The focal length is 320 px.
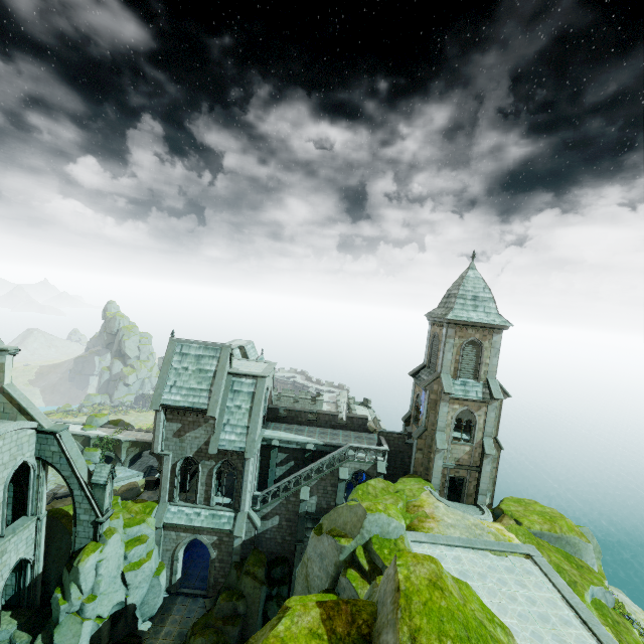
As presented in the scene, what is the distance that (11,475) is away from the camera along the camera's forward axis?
20391 mm

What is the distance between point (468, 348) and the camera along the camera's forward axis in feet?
92.8

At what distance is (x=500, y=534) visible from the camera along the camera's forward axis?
2025cm

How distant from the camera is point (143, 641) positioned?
933 inches

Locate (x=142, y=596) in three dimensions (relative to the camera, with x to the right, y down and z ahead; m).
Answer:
(-13.44, 20.52, 24.09)

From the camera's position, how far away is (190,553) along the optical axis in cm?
3180

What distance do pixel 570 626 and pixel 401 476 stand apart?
1691 cm

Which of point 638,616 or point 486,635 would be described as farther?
point 638,616

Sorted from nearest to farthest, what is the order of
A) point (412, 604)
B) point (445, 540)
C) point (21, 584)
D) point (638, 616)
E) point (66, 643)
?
point (412, 604) < point (445, 540) < point (66, 643) < point (21, 584) < point (638, 616)

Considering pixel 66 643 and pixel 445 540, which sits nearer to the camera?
pixel 445 540

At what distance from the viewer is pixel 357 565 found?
605 inches

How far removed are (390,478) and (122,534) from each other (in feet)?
74.4

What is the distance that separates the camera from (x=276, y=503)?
1128 inches

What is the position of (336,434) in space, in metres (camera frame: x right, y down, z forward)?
(1.51, 11.59, 33.25)

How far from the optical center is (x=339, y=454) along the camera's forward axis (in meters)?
28.3

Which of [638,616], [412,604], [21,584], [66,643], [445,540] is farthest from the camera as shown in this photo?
[638,616]

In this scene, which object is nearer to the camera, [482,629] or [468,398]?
[482,629]

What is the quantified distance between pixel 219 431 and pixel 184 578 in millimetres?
14229

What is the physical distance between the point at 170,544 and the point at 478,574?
79.8ft

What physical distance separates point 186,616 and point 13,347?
24.5 meters

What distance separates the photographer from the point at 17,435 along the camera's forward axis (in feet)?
67.8

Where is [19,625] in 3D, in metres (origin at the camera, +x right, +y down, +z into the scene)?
(-20.56, 20.63, 21.89)

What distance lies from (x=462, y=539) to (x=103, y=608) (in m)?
24.5
